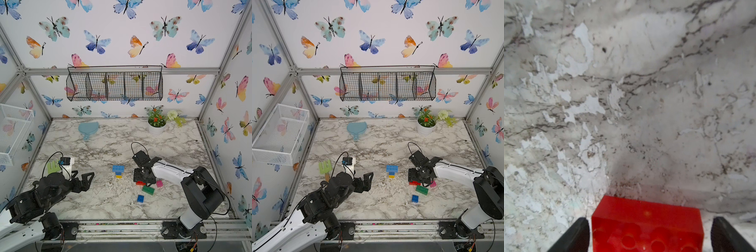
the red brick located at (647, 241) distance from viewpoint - 4 in
